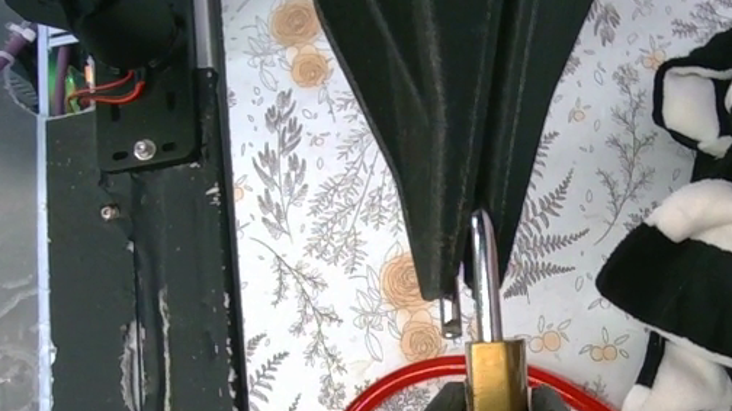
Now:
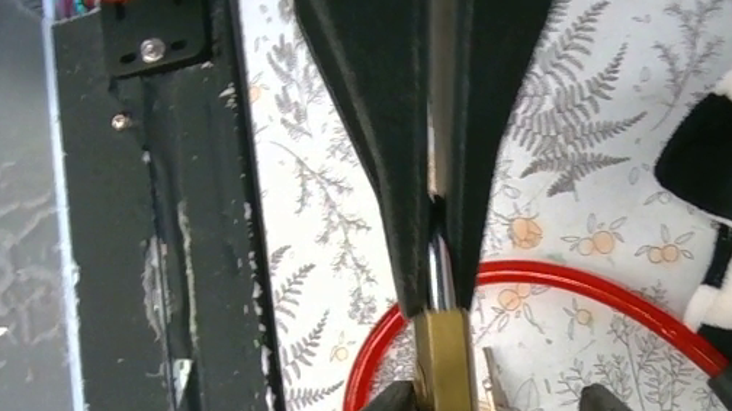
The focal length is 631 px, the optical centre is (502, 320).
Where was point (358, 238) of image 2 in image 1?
[330, 330]
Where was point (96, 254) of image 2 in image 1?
[75, 336]
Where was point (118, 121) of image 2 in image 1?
[106, 212]
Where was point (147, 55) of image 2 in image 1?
[139, 155]
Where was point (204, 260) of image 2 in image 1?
[182, 345]
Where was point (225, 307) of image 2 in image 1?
[201, 389]
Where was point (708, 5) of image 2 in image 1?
[642, 140]
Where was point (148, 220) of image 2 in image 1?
[129, 305]
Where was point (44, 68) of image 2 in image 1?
[35, 160]
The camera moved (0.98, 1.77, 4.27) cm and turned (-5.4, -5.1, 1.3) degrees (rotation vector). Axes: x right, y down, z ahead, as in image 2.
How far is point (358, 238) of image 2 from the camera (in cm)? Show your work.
In image 1: (330, 330)
Lens distortion: small
Without the rotation = (330, 330) rotated by (5.4, 5.1, -1.3) degrees = (388, 274)
Shift in y = 274 - 238 = 36 px
Pixels from centre = 274 - 320 = -46 px
Depth = (focal length · move down - pixels from centre · move ahead) / shift = (631 · 1.77 - (-46) · 4.27) / 36 = (1116.87 - (-196.42)) / 36 = 1313.29 / 36 = 36.5 cm
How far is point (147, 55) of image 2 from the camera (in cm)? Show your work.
In image 1: (139, 155)
Lens distortion: small
Without the rotation = (139, 155) rotated by (5.4, 5.1, -1.3) degrees = (197, 107)
Shift in y = 107 - 55 = 52 px
Pixels from centre = 107 - 320 = -213 px
Depth = (focal length · move down - pixels from centre · move ahead) / shift = (631 · 1.77 - (-213) · 4.27) / 52 = (1116.87 - (-909.51)) / 52 = 2026.38 / 52 = 39.0 cm
